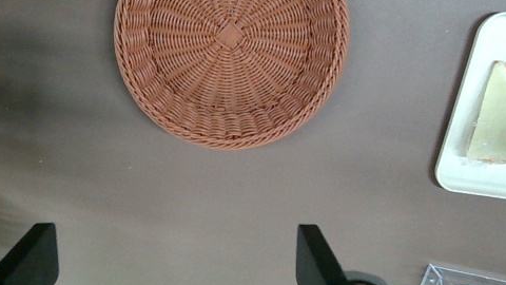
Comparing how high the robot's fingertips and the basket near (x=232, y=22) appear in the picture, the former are lower.
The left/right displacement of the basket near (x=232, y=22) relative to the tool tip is 4cm right.
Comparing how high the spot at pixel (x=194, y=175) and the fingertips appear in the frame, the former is higher.
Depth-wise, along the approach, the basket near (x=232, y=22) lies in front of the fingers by 40cm.
